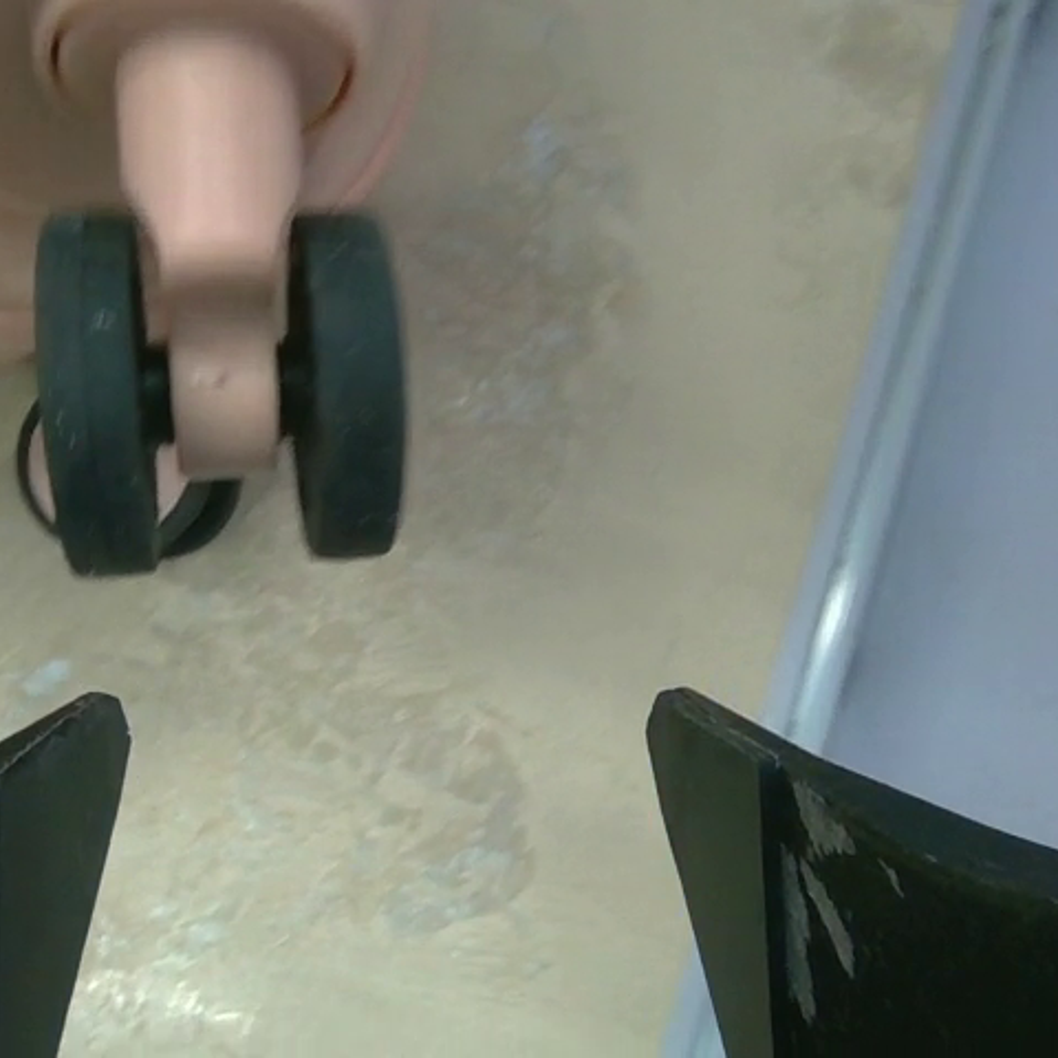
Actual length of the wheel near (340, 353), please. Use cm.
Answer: 5.2 centimetres
